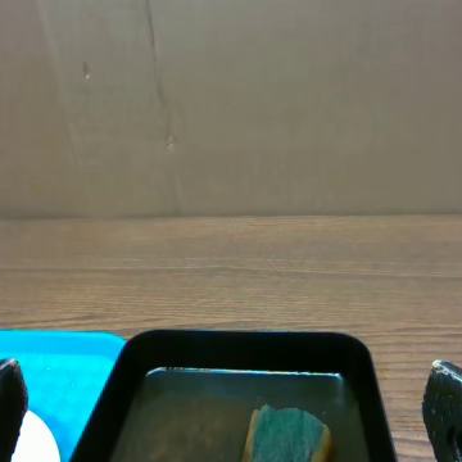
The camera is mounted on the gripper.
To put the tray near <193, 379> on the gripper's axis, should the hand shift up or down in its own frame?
Down
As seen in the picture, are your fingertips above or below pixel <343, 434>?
Above
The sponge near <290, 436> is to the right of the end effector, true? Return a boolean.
True
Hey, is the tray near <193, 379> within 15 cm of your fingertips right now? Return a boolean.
False
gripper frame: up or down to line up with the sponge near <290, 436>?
Down
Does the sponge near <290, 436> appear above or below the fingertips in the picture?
Below
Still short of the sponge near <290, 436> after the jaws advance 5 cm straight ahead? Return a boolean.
True
